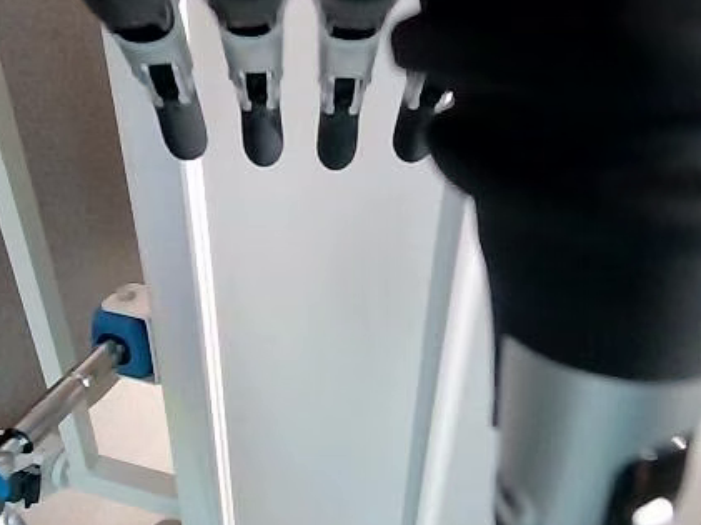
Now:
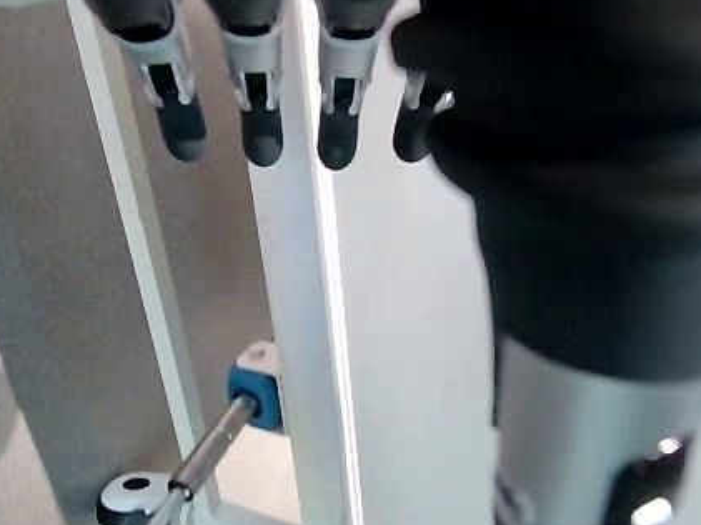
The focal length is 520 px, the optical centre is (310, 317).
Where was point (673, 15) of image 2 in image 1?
on the gripper
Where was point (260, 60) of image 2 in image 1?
on the gripper
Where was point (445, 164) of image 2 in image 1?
on the gripper
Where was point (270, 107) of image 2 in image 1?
on the gripper
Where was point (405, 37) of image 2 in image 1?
on the gripper
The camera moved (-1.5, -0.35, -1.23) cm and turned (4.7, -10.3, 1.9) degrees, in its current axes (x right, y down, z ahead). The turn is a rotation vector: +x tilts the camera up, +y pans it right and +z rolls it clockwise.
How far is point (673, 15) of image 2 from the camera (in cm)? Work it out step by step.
In image 1: it moves with the camera, so can't triangulate
Estimated depth ≈ 4.3 cm
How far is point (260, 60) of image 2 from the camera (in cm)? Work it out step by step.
In image 1: it moves with the camera, so can't triangulate
Estimated depth ≈ 15.4 cm
